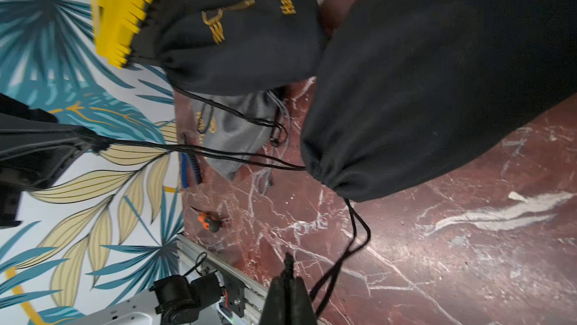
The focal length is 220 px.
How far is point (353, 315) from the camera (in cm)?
29.4
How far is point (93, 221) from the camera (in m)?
0.626
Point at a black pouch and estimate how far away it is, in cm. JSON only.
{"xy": [241, 36], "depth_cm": 24.0}
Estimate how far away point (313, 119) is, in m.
0.234
